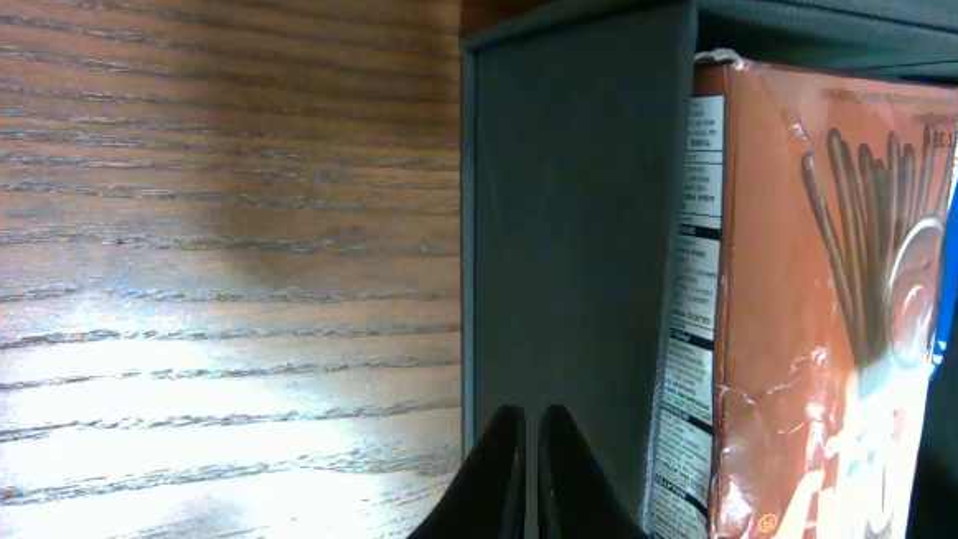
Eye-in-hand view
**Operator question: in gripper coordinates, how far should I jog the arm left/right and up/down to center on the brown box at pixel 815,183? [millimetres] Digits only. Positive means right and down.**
(45, -45)

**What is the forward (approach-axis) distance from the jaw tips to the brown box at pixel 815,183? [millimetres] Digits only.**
6

